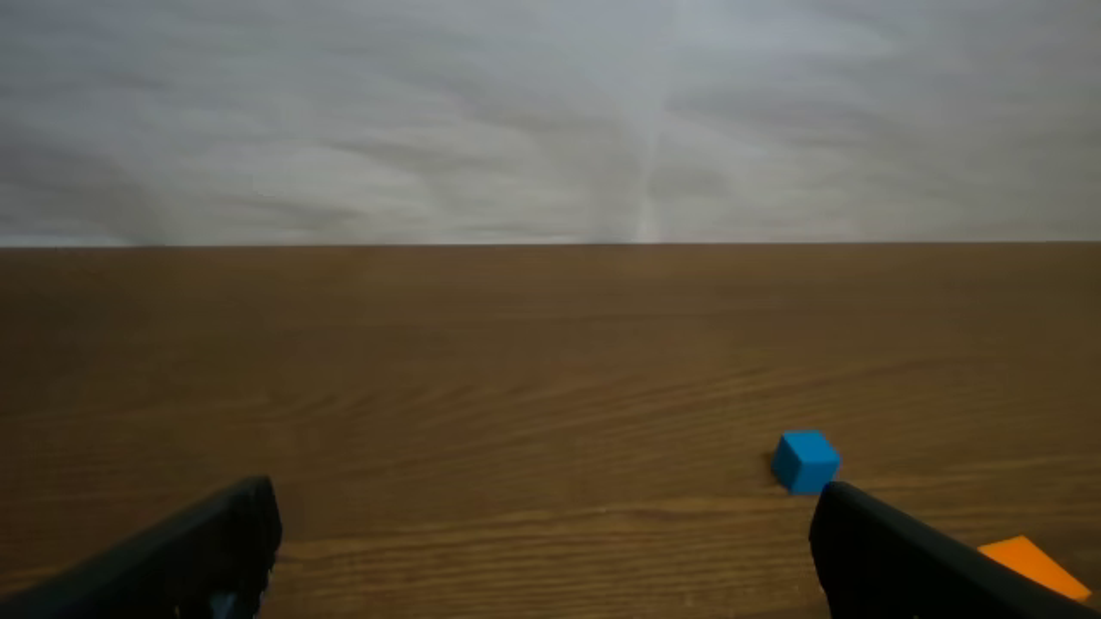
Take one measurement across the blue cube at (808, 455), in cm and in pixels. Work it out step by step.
Physical size ≈ 3.8 cm
Opposite edges: (782, 482), (824, 440)
Size in the image = √((824 − 782)² + (482 − 440)²) = 59 px
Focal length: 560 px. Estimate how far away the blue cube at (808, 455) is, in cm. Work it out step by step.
Depth = focal length × physical size ÷ size in the image = 560 × 3.8 ÷ 59 = 36.1 cm
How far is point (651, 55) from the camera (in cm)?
57.4
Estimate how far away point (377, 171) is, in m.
0.585
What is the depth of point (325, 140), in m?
0.561
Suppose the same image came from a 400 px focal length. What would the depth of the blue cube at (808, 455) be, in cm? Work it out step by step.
Depth = focal length × physical size ÷ size in the image = 400 × 3.8 ÷ 59 = 25.8 cm
